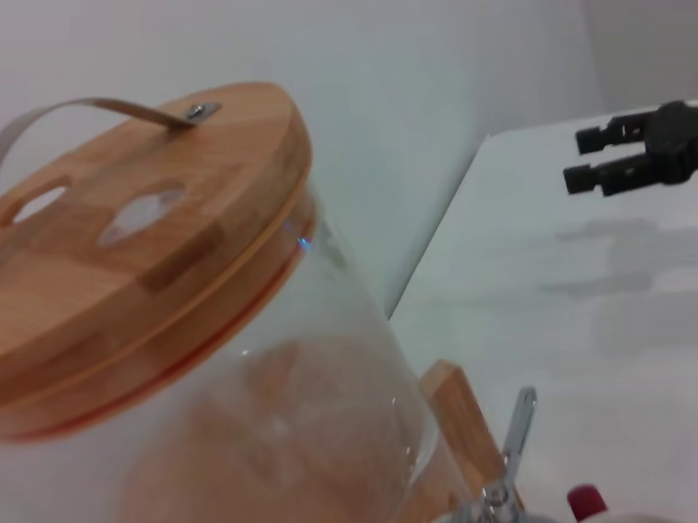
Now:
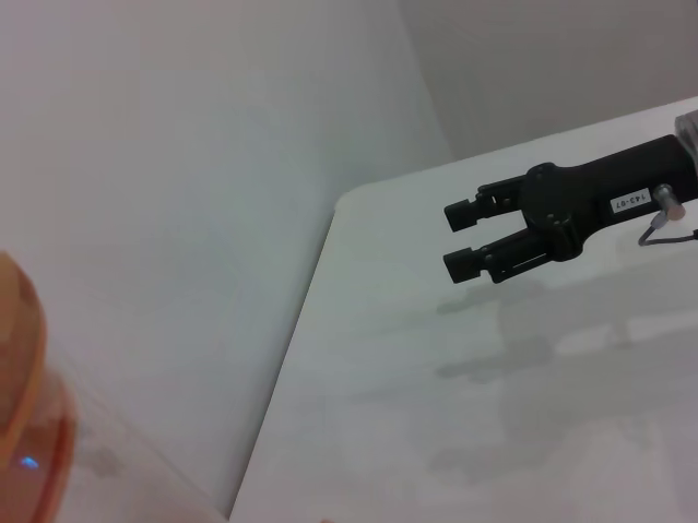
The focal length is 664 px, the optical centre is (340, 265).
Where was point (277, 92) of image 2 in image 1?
[446, 30]
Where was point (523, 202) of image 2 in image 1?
[649, 133]
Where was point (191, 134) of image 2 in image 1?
[369, 60]
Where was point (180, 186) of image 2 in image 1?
[355, 102]
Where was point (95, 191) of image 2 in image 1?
[294, 96]
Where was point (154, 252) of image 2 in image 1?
[329, 153]
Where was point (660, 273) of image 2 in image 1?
out of view
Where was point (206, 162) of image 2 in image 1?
[378, 85]
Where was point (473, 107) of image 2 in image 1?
[635, 64]
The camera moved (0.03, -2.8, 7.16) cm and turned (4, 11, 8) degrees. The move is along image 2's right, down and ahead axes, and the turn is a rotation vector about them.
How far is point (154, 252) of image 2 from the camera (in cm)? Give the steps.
In image 1: (329, 153)
Lens distortion: small
With the camera's turn undone = (329, 153) rotated by (-4, -11, -8) degrees = (188, 210)
Shift in y = 210 - 252 = -42 px
Pixels from centre = 210 - 265 = -55 px
Depth = (focal length * move down - pixels from centre * move ahead) / shift = (664 * (-2.8) - (-55) * 7.16) / (-42) = (-1859.2 - (-393.8)) / (-42) = -1465.4 / (-42) = 34.9 cm
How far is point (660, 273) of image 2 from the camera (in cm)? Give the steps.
In image 1: out of view, so can't triangulate
Depth ≈ 35.1 cm
